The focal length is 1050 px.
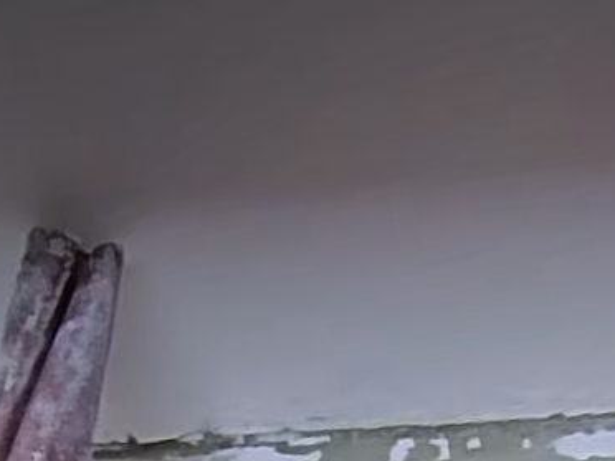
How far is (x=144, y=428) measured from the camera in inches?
13.93

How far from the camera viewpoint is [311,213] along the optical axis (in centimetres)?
34.7

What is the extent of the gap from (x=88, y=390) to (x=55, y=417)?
0.043 feet

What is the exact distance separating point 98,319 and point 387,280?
0.348 ft

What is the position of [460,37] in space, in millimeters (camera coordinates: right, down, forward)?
(49, -63, 354)

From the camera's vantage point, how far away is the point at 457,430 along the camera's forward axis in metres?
0.35

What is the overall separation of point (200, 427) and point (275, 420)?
2.6 centimetres

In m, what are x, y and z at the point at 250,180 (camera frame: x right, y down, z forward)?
(-0.019, -0.016, 0.345)

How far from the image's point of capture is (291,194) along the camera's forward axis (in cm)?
34.7

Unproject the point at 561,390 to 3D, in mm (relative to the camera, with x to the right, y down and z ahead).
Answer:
(84, 54, 356)

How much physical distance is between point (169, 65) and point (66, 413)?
0.412 feet

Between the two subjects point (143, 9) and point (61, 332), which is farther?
point (143, 9)

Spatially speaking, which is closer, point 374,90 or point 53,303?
point 53,303

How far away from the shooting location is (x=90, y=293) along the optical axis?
0.29 m

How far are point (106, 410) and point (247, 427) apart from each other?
0.05 meters

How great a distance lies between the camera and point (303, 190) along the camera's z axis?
0.35m

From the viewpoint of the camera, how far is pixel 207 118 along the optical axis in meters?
0.34

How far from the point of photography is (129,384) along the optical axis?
0.35 meters

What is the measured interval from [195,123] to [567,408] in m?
0.15

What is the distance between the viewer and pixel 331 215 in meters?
0.35
